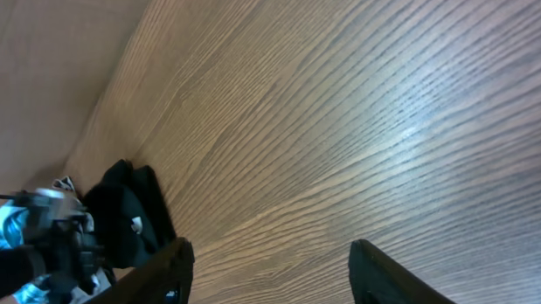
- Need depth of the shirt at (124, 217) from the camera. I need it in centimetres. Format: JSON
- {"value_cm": 53.2}
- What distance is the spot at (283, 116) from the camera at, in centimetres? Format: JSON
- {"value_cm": 32.5}
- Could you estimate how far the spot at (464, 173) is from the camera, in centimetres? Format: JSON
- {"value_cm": 22.8}
